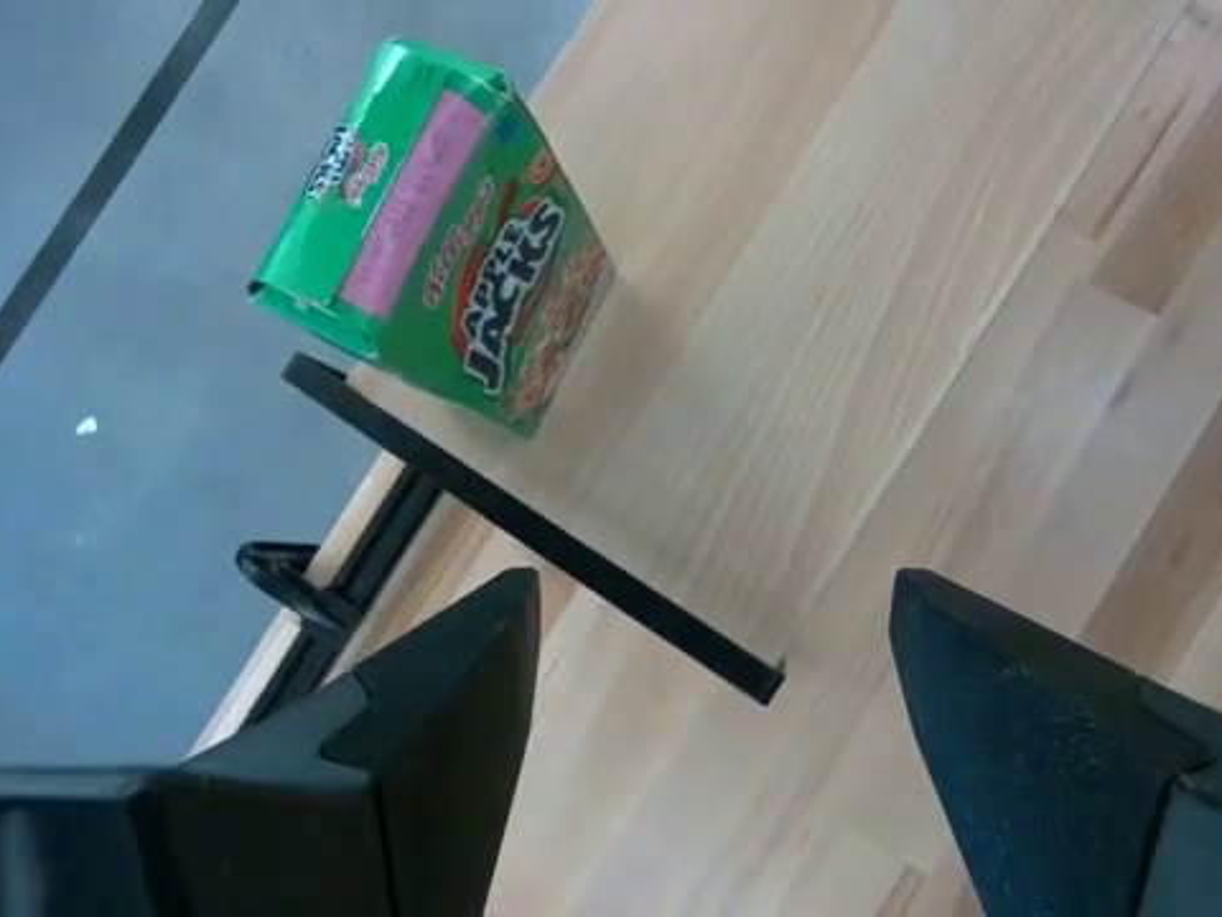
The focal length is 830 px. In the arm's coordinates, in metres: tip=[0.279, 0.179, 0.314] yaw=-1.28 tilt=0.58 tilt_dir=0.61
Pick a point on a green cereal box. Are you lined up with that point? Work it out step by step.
Green cereal box: pixel (434, 266)
Where the gripper would land: (790, 622)
Error right in the picture: about -0.078 m
Error up in the picture: about 0.085 m
Picture right, in the arm's axes = (cos(yaw), sin(yaw)) = (cos(-1.28), sin(-1.28)) = (0.287, -0.958)
Picture up, in the arm's axes = (-sin(yaw), cos(yaw)) = (0.958, 0.287)
Move = error right * picture right + error up * picture up = -0.078 * (0.287, -0.958) + 0.085 * (0.958, 0.287) = (0.059, 0.099) m
New position = tip + move = (0.279, 0.179) + (0.059, 0.099) = (0.338, 0.278) m
Length of the move = sqrt(0.059^2 + 0.099^2) = 0.115 m
Lined up (within 0.02 m)? 0.115 >= 0.02, so no
